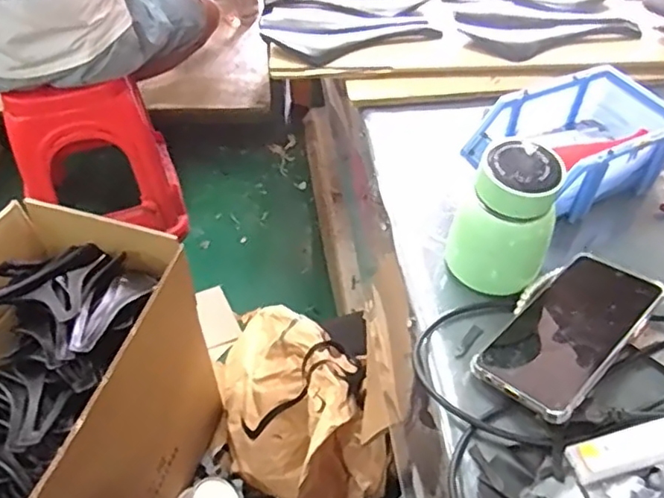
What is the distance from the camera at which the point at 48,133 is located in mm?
1411

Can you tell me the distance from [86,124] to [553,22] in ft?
3.603

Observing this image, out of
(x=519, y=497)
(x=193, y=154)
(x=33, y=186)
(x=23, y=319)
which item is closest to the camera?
(x=519, y=497)

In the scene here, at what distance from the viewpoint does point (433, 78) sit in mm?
752

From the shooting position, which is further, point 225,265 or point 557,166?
point 225,265

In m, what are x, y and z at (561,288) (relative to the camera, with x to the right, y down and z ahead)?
(0.192, 0.033, 0.512)

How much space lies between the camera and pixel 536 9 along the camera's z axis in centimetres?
83.3

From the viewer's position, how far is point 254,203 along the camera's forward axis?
6.061 ft

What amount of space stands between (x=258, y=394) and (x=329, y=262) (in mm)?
414

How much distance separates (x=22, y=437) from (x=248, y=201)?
3.849ft

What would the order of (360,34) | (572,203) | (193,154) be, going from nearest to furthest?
(572,203) → (360,34) → (193,154)

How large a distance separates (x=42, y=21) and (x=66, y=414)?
808mm

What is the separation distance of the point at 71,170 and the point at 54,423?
4.452ft

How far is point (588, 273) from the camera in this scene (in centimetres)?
52.1

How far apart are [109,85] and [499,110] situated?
3.544 ft

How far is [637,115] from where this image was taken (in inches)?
25.31

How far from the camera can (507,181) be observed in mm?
462

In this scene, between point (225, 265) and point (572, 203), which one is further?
point (225, 265)

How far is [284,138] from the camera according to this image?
2.019 metres

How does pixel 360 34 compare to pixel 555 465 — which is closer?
pixel 555 465

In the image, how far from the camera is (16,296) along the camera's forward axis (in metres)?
0.879

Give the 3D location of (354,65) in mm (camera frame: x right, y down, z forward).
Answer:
(28, -231, 755)

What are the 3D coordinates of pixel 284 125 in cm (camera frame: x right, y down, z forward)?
(-16.2, -41.6, 201.3)
